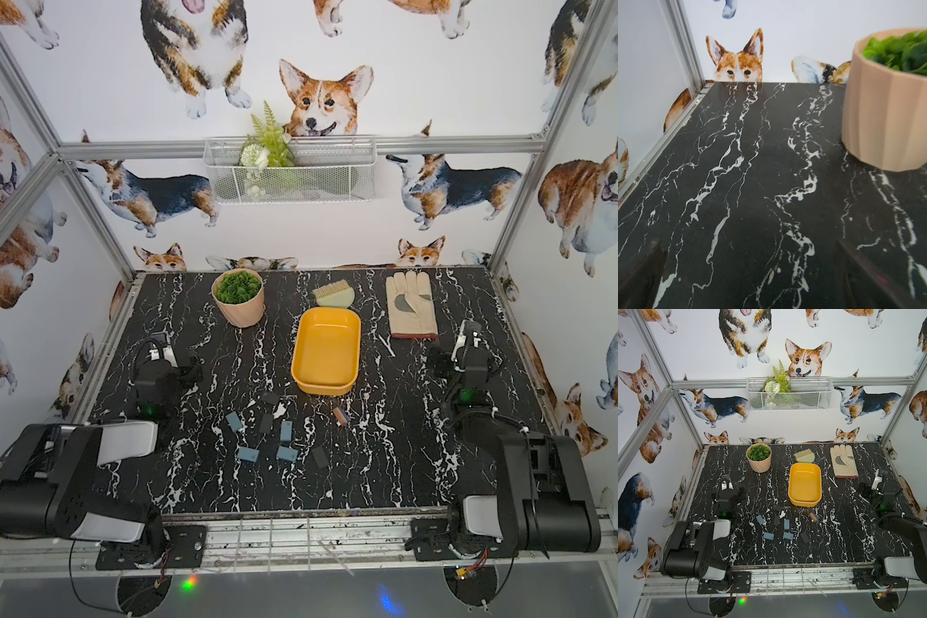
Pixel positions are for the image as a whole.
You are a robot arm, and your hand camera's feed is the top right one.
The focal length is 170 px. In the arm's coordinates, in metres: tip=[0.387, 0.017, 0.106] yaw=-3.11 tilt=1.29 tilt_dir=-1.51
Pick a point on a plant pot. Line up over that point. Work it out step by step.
Plant pot: pixel (905, 112)
Going straight down, the gripper lands at: (759, 287)
Gap right in the image ≈ 0.141 m
Gap up in the image ≈ 0.103 m
Image right, in the arm's axes = (cos(yaw), sin(yaw)) = (cos(-3.11), sin(-3.11)) = (-1.000, -0.032)
Image up, in the arm's axes = (-sin(yaw), cos(yaw)) = (0.032, -1.000)
Move = gap right · image right + gap up · image up = 0.141 · (-1.000, -0.032) + 0.103 · (0.032, -1.000) = (-0.138, -0.108) m
New position = tip + move = (0.387, 0.017) + (-0.138, -0.108) = (0.249, -0.091) m
Distance to move = √((-0.138)² + (-0.108)²) = 0.175 m
Already lined up (within 0.02 m)? 0.175 ≥ 0.02, so no
